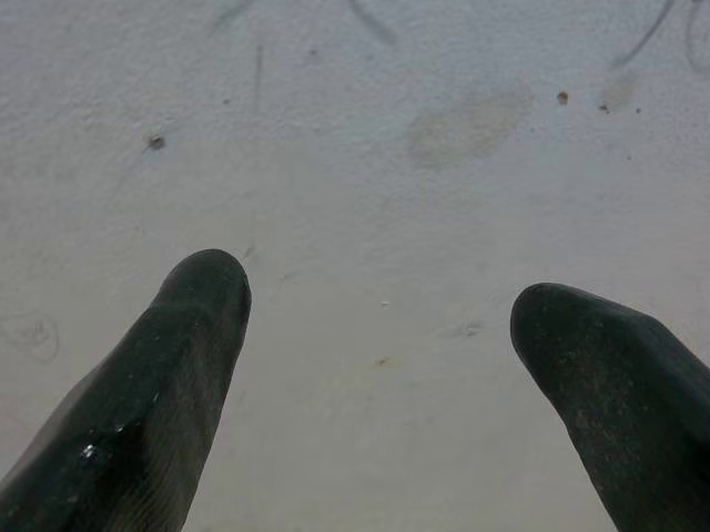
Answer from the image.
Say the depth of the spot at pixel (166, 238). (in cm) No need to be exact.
26 cm.

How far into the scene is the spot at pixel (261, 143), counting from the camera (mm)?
241 mm.

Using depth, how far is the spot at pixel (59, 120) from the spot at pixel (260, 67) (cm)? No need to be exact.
10 cm.

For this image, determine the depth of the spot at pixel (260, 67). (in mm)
222 mm.

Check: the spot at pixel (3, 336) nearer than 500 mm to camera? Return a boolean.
True

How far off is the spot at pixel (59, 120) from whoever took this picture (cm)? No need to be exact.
21 cm.

